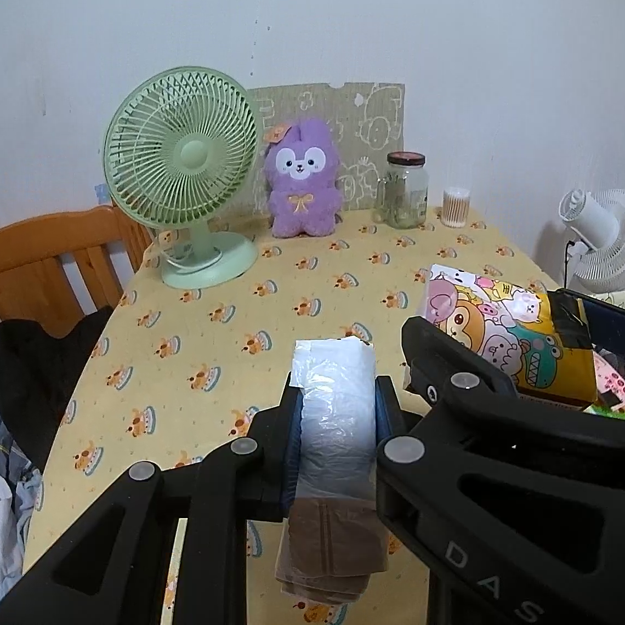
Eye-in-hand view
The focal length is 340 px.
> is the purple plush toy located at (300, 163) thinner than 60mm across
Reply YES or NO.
NO
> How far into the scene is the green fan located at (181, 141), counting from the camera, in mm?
341mm
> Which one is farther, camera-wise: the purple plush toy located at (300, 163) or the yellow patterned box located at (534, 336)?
the purple plush toy
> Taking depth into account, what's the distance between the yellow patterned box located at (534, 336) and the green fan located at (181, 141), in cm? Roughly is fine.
40cm
